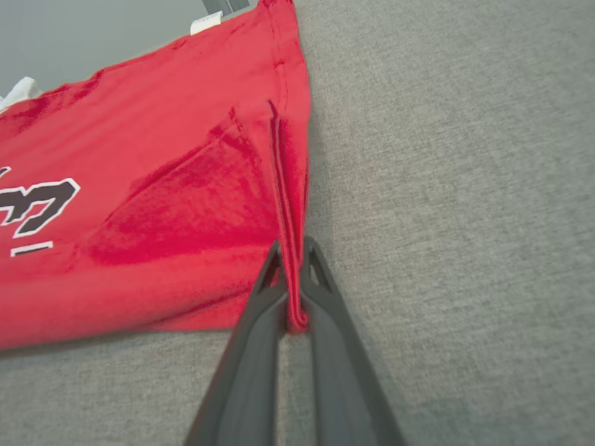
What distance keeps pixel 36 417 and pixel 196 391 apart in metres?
0.07

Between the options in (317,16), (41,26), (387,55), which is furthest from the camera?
(41,26)

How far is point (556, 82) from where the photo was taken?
12.8 centimetres

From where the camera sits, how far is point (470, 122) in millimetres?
128

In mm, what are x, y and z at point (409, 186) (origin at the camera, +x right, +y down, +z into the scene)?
(43, -14, 120)

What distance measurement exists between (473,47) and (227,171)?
13.5cm

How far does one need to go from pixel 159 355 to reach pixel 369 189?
103 millimetres

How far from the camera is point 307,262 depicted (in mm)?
93

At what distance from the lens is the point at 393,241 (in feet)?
0.37

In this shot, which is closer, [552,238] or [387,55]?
[552,238]

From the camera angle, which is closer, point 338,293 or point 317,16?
point 338,293

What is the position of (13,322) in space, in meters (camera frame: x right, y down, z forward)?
(-0.120, 0.042, 0.121)

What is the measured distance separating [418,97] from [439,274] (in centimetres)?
8.5

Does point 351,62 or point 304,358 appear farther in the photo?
point 351,62

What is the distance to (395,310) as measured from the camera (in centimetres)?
10.1

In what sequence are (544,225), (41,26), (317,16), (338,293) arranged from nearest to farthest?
(338,293) < (544,225) < (317,16) < (41,26)

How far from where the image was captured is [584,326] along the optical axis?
8.7 cm

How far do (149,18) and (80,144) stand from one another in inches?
17.89

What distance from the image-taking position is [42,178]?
0.605 feet

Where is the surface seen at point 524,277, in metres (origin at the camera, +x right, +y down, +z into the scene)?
(0.070, 0.017, 0.096)

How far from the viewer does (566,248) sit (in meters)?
0.10

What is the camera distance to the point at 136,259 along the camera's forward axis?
0.413ft

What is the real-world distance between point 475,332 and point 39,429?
161 mm
